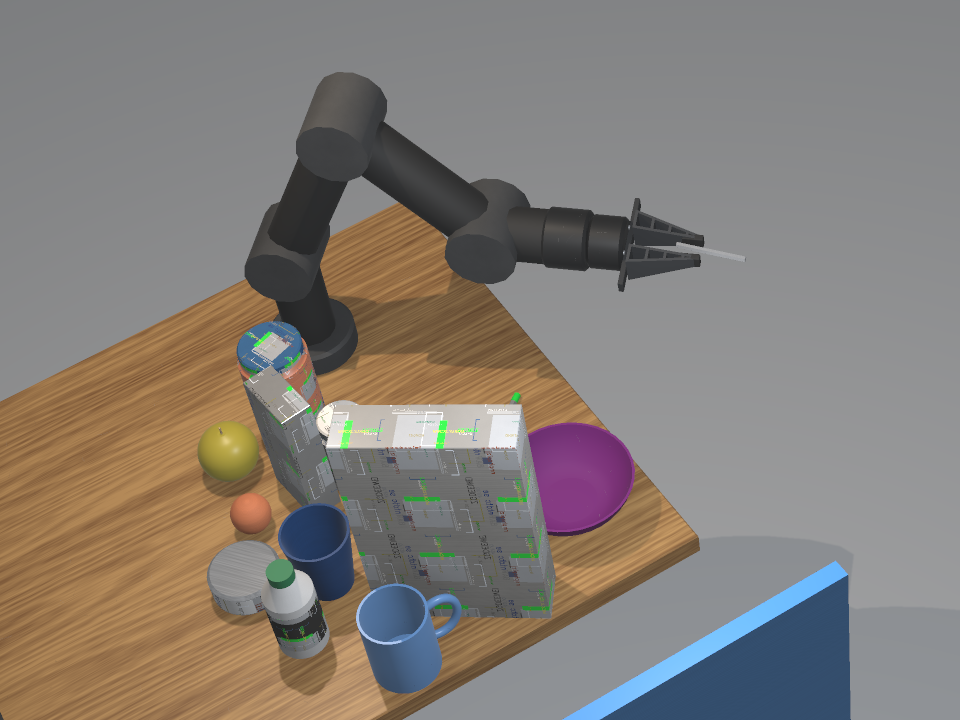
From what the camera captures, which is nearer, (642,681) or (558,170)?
(642,681)

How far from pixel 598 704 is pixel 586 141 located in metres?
2.28

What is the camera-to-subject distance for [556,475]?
2.39 metres

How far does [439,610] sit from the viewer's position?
2278 millimetres

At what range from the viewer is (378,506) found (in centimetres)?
214.3

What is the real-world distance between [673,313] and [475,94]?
0.75m

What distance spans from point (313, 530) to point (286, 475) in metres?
0.10

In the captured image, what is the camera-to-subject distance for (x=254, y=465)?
8.013ft

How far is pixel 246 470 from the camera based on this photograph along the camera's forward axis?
7.974 ft

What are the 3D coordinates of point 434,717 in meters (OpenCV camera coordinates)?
(-0.072, 0.562, 3.243)

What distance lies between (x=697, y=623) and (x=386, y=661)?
1.20 m

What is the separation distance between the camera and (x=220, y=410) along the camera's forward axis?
253.8cm

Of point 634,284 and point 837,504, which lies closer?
point 837,504

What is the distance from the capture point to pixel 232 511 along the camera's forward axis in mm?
2379

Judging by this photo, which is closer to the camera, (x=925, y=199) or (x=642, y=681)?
(x=642, y=681)

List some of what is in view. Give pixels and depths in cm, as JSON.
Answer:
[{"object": "can", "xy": [240, 576], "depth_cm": 232.1}, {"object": "cup", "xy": [320, 548], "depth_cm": 234.2}]

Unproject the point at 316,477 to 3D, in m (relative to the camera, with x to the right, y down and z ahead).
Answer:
(-0.187, 0.135, 2.363)

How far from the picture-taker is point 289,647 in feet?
7.43
